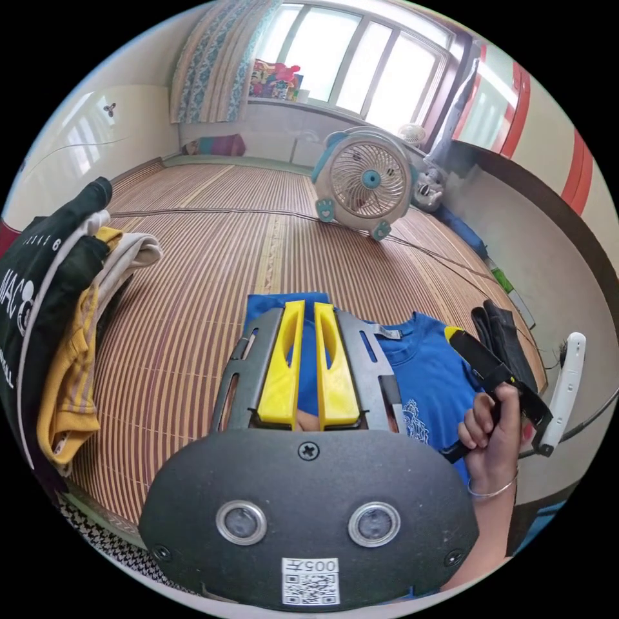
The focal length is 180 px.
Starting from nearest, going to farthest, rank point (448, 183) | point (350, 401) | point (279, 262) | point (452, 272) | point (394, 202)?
point (350, 401), point (279, 262), point (394, 202), point (452, 272), point (448, 183)

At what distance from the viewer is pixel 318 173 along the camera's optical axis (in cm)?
44.7

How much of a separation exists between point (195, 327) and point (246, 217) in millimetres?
370

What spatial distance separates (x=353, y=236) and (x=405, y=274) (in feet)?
0.66

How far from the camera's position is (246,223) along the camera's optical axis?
43.9 centimetres

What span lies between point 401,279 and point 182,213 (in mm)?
686

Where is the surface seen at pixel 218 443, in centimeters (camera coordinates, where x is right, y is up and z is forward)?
(-3.0, -4.2, 4.5)

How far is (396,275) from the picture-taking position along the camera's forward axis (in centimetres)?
46.5

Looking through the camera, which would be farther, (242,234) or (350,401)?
(242,234)

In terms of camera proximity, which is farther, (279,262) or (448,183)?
(448,183)

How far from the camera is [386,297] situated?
396 millimetres

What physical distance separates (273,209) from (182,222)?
0.941ft

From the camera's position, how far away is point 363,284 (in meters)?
0.40

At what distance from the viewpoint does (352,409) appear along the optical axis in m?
0.06

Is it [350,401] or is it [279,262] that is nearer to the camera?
[350,401]

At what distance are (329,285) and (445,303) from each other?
0.38 m

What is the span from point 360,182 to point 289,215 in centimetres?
24.0

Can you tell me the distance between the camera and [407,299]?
41.5cm

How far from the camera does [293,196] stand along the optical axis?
638 millimetres

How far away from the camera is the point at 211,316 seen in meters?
0.26

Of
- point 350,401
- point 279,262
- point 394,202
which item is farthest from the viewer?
point 394,202

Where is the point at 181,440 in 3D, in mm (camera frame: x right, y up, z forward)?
(-158, -153, 152)

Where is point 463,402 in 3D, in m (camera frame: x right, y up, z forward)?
(0.315, -0.185, 0.267)
